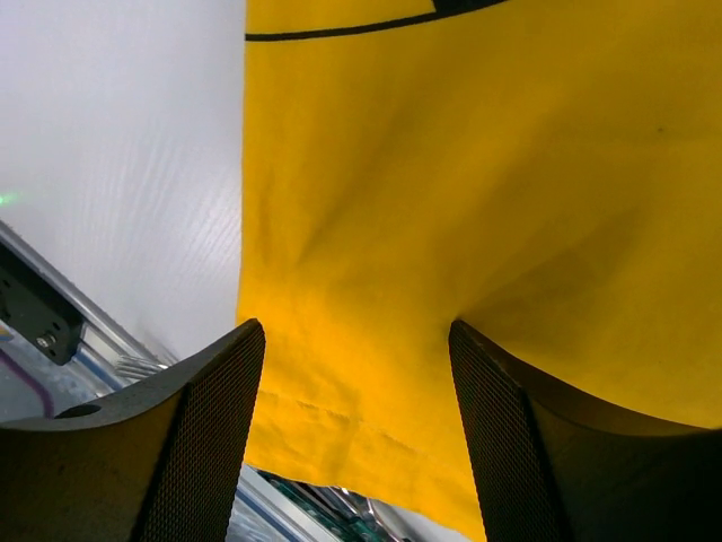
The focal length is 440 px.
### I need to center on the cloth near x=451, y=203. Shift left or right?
right

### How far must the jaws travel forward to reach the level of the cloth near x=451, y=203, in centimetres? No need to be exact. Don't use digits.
one centimetre

